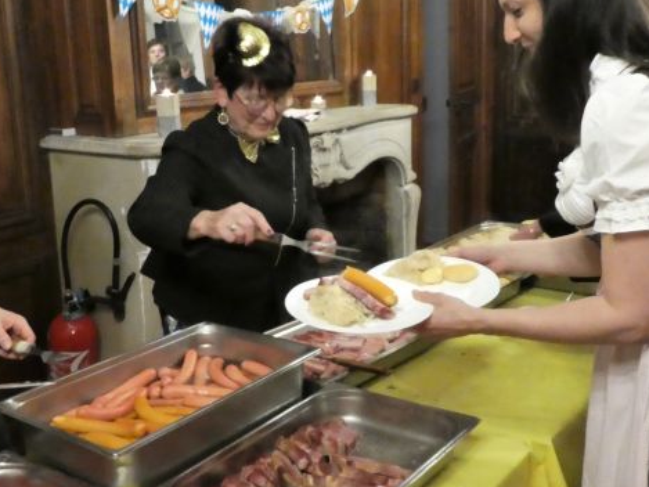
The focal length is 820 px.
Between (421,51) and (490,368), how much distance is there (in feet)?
11.0

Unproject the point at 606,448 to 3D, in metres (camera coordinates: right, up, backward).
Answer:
(0.48, -0.35, -1.43)

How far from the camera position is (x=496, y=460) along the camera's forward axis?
1443 mm

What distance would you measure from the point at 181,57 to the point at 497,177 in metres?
3.21

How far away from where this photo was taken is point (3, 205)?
3.02 meters

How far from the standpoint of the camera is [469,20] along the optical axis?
5.59 m

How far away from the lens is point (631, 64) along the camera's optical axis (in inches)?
49.3

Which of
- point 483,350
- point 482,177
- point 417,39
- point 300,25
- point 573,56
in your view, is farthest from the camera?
point 482,177

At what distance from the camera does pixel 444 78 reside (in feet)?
18.3

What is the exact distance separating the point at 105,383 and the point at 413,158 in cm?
379

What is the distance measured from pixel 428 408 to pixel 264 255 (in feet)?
2.33

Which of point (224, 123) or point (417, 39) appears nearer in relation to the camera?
point (224, 123)

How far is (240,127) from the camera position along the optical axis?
2025mm

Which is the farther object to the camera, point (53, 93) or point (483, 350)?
point (53, 93)

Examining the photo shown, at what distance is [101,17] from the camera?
2.96 m

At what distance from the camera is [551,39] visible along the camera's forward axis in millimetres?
1303

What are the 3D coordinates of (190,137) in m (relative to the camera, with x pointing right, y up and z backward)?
(-0.33, 0.26, -2.02)

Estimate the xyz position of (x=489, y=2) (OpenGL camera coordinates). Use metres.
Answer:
(1.11, 1.64, -5.65)

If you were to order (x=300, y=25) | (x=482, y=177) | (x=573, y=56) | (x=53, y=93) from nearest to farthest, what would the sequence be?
(x=573, y=56), (x=53, y=93), (x=300, y=25), (x=482, y=177)

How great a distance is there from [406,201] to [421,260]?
2.71 m

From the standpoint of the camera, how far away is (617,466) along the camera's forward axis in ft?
4.64

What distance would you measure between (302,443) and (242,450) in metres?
0.12

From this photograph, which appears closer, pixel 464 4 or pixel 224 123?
pixel 224 123
